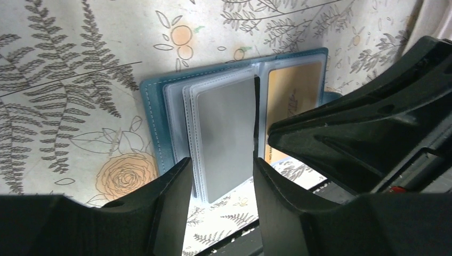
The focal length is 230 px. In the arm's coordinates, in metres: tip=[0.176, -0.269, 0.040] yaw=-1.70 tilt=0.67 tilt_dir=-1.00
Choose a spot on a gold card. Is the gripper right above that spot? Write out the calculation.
Gold card: at (294, 81)
Where the gripper would land: (211, 147)
Error right in the image ≈ 0.079 m
Error up in the image ≈ 0.036 m
Image right, in the arm's axes = (cos(yaw), sin(yaw)) = (cos(-1.70), sin(-1.70)) = (-0.129, -0.992)
Image up, in the arm's axes = (-sin(yaw), cos(yaw)) = (0.992, -0.129)
Move = error right × image right + error up × image up = 0.079 × (-0.129, -0.992) + 0.036 × (0.992, -0.129) = (0.026, -0.083) m
Target = tip + move = (0.176, -0.269) + (0.026, -0.083) = (0.202, -0.352) m
Distance to move = √(0.026² + (-0.083)²) = 0.087 m
Lined up (within 0.02 m)? 0.087 ≥ 0.02, so no
